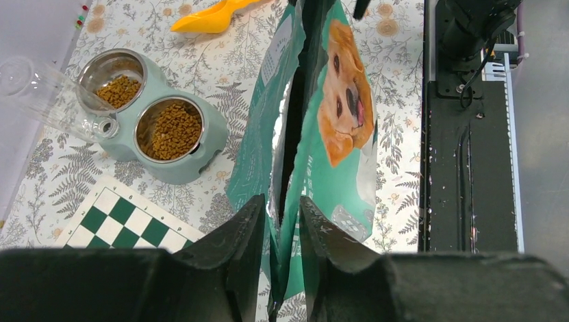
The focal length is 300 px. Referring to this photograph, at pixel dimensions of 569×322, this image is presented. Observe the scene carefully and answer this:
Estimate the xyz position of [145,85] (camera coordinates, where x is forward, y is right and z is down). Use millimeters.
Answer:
(507, -240, -130)

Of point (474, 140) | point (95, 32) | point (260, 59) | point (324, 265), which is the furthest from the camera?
point (95, 32)

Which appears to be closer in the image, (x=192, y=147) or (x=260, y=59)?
(x=192, y=147)

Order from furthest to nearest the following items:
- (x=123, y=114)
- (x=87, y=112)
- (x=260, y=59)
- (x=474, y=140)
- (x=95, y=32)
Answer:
1. (x=95, y=32)
2. (x=260, y=59)
3. (x=123, y=114)
4. (x=474, y=140)
5. (x=87, y=112)

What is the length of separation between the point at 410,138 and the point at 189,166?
363 millimetres

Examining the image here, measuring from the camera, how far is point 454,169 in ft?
1.504

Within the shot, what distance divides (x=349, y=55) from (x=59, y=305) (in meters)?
0.245

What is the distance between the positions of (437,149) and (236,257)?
18.69 inches

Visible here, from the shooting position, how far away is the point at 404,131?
1.598 ft

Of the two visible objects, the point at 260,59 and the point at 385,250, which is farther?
the point at 260,59

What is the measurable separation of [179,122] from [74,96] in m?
0.154

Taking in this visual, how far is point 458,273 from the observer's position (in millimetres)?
32

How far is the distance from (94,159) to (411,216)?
0.560 m

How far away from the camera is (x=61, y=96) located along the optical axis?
37.8 cm

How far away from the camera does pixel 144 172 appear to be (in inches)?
20.41

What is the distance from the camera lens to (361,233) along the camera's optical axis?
0.239 metres

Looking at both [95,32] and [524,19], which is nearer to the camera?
[524,19]

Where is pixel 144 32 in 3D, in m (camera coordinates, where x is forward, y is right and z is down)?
(0.614, -0.293, -0.268)

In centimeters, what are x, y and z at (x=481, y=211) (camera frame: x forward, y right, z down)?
(43.3, 29.3, 7.5)

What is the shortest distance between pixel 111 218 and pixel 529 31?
31.14 inches

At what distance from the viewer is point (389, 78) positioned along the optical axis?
51.8 cm

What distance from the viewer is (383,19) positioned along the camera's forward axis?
0.555 metres

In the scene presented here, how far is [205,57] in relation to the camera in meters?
0.577
